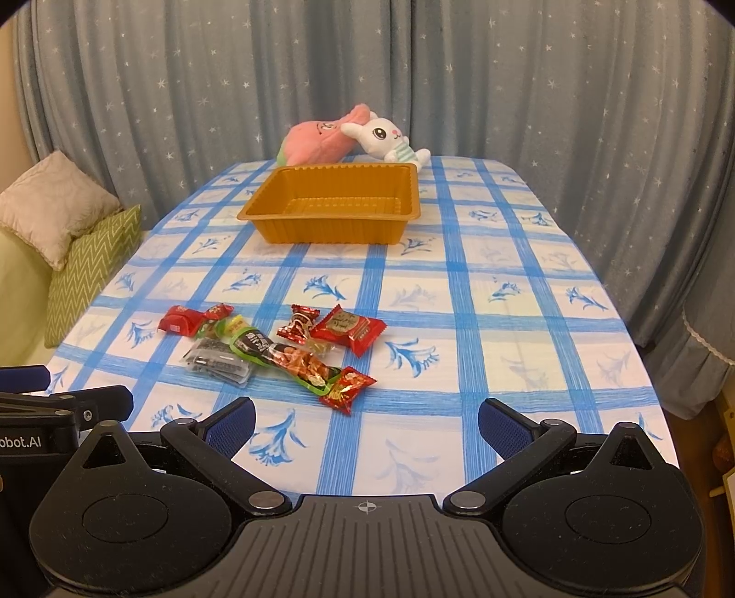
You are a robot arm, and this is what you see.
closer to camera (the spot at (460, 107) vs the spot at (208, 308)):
the spot at (208, 308)
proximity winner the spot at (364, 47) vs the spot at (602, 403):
the spot at (602, 403)
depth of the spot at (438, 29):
63.0 cm
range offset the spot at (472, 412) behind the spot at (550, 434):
21.3 cm
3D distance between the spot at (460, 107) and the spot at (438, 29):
23.2 cm
